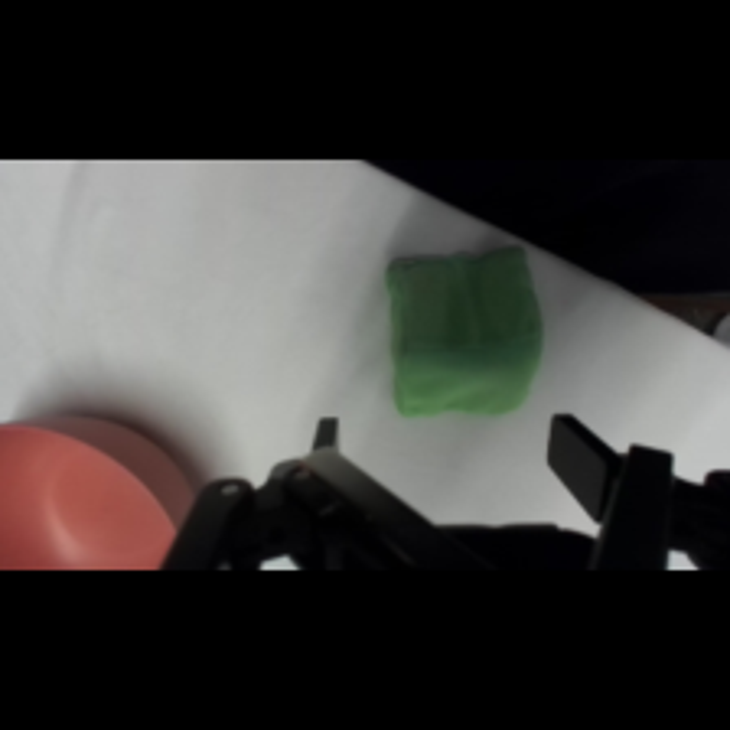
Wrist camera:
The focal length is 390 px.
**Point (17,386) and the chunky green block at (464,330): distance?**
Around 30 cm, point to point.

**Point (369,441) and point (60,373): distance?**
Around 21 cm, point to point.

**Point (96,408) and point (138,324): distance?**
Around 7 cm, point to point.

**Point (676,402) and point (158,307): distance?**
Around 33 cm, point to point.

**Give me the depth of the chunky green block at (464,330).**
I'd estimate 20 cm.

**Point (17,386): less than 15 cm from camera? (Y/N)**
N

